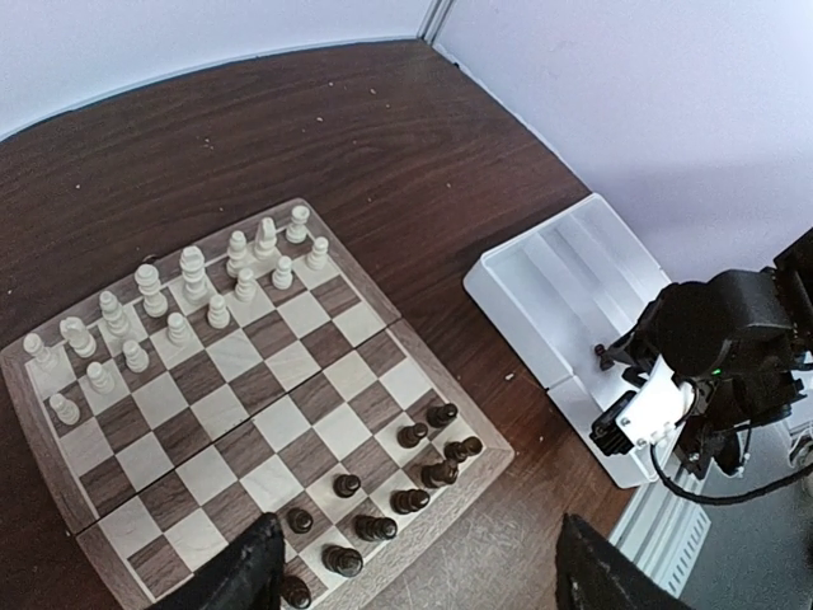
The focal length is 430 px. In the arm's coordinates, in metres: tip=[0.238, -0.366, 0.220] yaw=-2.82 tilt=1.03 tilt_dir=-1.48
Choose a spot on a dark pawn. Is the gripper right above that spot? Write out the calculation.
Dark pawn: pixel (339, 559)
Where the gripper would land: (317, 546)
Gap right in the picture: about 0.012 m
Gap up in the picture: about -0.007 m
Picture right, in the arm's axes = (cos(yaw), sin(yaw)) = (cos(-2.82), sin(-2.82)) = (-0.949, -0.316)
Picture up, in the arm's axes = (-sin(yaw), cos(yaw)) = (0.316, -0.949)
Move = gap right * picture right + gap up * picture up = 0.012 * (-0.949, -0.316) + (-0.007) * (0.316, -0.949) = (-0.014, 0.003) m
Target = tip + move = (0.238, -0.366) + (-0.014, 0.003) = (0.224, -0.363) m
Distance to move = sqrt((-0.014)^2 + 0.003^2) = 0.014 m
Lined up (within 0.02 m)? 0.014 < 0.02, so yes
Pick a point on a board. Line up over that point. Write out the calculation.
Board: pixel (241, 422)
Where the gripper would land: (317, 546)
Gap right in the picture: about -0.058 m
Gap up in the picture: about 0.074 m
Picture right, in the arm's axes = (cos(yaw), sin(yaw)) = (cos(-2.82), sin(-2.82)) = (-0.949, -0.316)
Picture up, in the arm's axes = (-sin(yaw), cos(yaw)) = (0.316, -0.949)
Move = gap right * picture right + gap up * picture up = -0.058 * (-0.949, -0.316) + 0.074 * (0.316, -0.949) = (0.078, -0.052) m
Target = tip + move = (0.238, -0.366) + (0.078, -0.052) = (0.316, -0.418) m
Distance to move = sqrt(0.078^2 + (-0.052)^2) = 0.094 m
Already lined up (within 0.02 m)? 0.094 >= 0.02, so no
